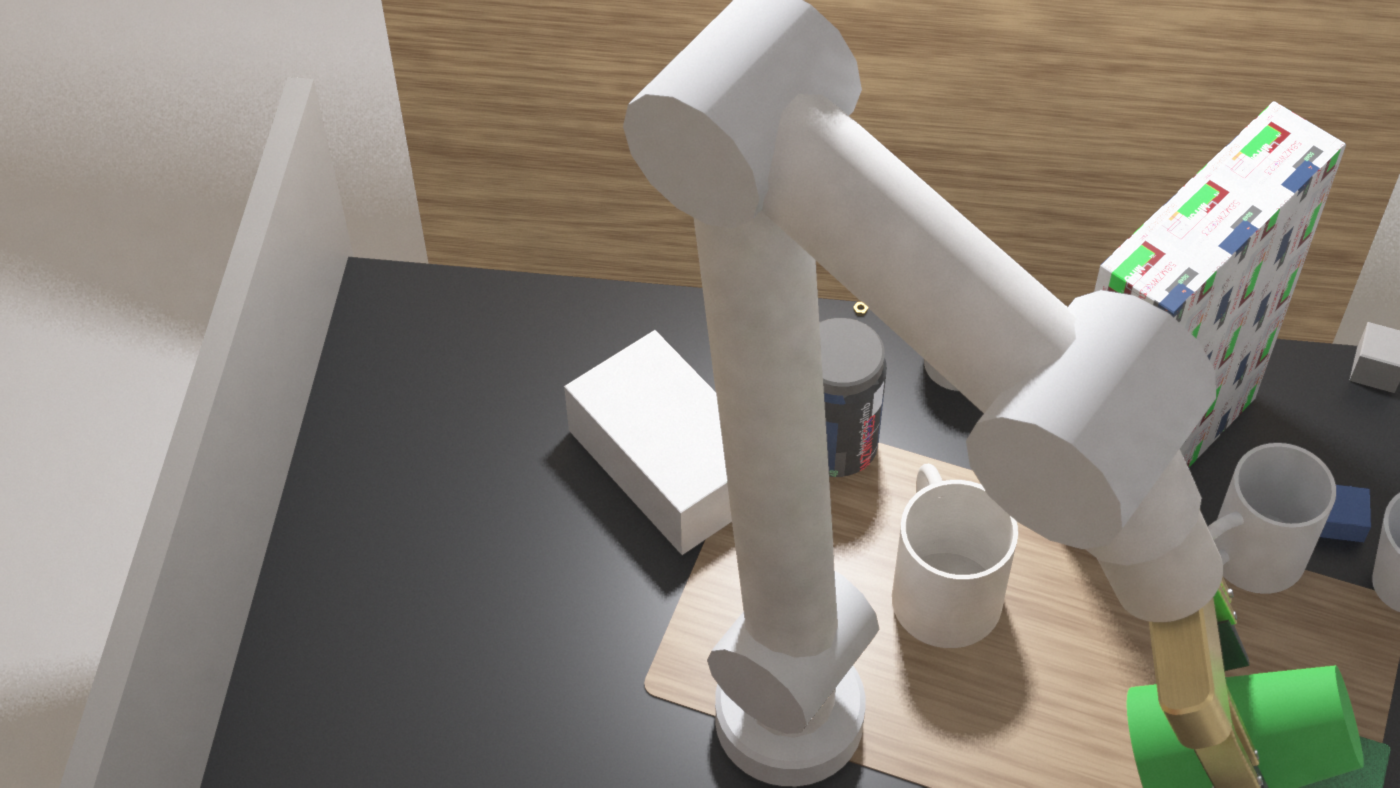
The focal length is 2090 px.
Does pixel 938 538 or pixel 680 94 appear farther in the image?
pixel 938 538

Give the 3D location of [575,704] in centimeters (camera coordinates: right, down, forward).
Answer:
(-8.8, 21.9, 147.6)

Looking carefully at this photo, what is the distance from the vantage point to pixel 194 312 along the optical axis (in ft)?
8.05

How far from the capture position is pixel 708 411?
1547 millimetres

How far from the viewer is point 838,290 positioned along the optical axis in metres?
2.08

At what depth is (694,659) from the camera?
1.49m

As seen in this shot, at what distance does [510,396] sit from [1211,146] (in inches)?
26.65

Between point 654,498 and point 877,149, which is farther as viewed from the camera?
point 654,498

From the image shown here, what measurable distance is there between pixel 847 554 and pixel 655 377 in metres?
0.19

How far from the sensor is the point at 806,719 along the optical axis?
1.34 m

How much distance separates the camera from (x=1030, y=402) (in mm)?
902

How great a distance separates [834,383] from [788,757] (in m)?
0.27

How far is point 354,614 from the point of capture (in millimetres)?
1519

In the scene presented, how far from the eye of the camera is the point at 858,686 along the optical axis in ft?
4.73

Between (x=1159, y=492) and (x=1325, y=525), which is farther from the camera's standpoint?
(x=1325, y=525)

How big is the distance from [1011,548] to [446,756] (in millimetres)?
416

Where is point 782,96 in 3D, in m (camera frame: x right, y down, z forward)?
(0.038, -0.137, 0.965)

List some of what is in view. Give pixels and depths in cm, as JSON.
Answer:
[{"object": "block", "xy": [1349, 515], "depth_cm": 153.5}, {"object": "mug", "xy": [1278, 497], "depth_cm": 153.5}]
